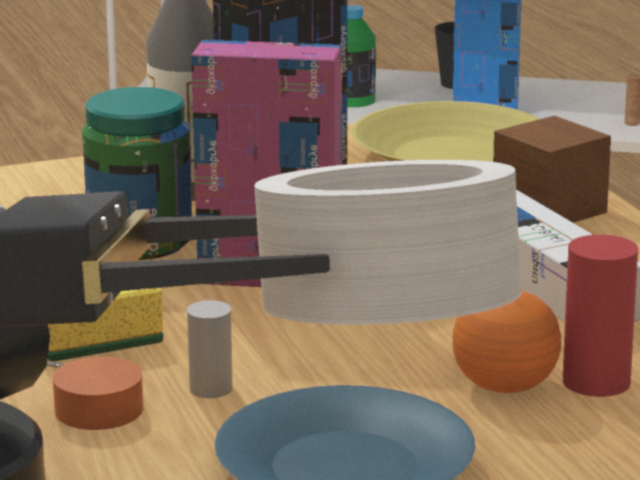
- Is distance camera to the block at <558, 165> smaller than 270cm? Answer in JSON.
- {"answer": true}
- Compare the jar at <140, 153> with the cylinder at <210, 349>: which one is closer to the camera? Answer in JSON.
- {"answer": "cylinder"}
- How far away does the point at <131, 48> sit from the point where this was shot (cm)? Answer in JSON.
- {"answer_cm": 418}
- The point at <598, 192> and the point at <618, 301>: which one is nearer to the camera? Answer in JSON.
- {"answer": "point at <618, 301>"}
